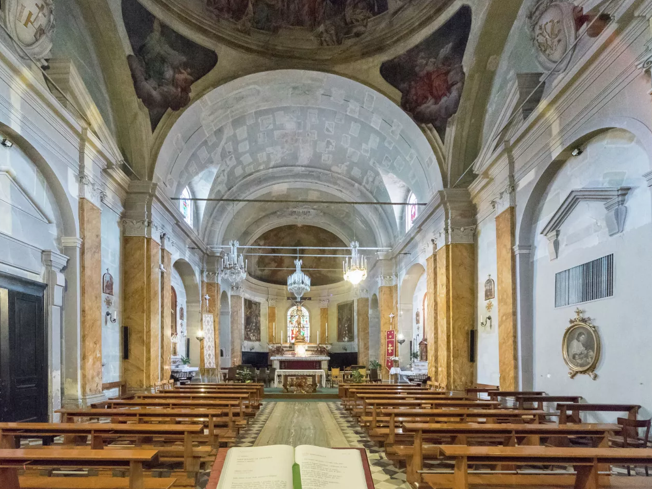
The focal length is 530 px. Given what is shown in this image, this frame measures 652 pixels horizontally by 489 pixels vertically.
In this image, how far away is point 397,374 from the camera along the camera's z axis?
20231mm

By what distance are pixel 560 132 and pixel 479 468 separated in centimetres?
571

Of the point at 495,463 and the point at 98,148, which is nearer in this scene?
the point at 495,463

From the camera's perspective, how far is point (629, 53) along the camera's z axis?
23.3ft

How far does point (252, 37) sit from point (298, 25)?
1.27 meters

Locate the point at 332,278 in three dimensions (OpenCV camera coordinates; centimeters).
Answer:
(40, 205, 3131)

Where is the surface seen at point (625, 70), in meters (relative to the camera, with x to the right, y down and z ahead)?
(4.01, -2.32, 7.16)

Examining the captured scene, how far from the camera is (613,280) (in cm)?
768

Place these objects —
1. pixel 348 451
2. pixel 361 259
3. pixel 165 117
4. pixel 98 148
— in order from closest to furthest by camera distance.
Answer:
pixel 348 451, pixel 98 148, pixel 165 117, pixel 361 259

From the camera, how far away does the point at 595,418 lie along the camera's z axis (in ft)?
25.9

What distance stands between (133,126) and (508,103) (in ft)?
29.2

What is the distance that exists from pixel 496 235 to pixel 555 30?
170 inches

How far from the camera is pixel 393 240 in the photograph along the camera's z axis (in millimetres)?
22736

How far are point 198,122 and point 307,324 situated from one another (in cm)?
1903

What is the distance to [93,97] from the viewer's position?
1170 cm

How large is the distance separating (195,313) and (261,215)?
6700mm

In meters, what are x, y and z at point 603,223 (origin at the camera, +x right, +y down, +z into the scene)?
(4.17, -0.32, 8.01)

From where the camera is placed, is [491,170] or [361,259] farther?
[361,259]

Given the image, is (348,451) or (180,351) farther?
(180,351)

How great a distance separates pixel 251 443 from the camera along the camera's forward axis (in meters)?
8.23

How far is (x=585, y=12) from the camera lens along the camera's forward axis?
8417 millimetres

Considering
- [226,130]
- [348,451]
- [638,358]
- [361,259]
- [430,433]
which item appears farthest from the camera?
[361,259]

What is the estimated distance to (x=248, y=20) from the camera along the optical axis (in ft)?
44.6
